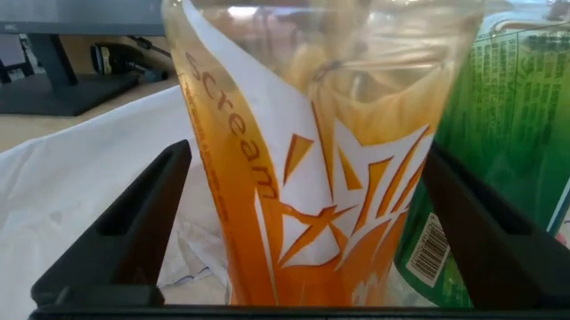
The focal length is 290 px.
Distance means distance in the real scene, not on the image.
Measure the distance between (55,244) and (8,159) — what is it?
50mm

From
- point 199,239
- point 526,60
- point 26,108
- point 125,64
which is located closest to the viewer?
point 526,60

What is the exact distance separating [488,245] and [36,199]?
0.19 metres

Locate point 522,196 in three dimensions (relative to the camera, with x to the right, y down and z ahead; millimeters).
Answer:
(91, 14, 112)

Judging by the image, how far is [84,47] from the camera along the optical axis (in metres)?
0.58

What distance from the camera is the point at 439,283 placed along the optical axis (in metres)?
0.14

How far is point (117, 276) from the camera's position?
63 millimetres

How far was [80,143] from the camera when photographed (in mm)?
162

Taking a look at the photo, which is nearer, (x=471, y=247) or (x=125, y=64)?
(x=471, y=247)

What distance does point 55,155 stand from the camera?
15.0 cm

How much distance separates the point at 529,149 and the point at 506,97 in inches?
0.83

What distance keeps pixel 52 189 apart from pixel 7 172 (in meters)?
0.02

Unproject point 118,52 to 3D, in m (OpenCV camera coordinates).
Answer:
(-0.345, -0.222, 0.596)

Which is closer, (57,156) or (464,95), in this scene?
(464,95)

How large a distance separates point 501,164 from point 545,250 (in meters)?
0.05

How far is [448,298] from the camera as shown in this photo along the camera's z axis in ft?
0.45

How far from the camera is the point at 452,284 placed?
13.3 cm

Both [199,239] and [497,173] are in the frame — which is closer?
[497,173]

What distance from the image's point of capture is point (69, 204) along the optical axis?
0.528ft

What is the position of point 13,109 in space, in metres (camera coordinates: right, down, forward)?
(-0.422, -0.078, 0.447)

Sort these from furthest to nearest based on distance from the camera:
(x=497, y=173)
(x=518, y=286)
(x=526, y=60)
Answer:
(x=497, y=173) > (x=526, y=60) > (x=518, y=286)

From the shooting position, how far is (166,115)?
0.20 m

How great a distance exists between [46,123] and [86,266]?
0.48m
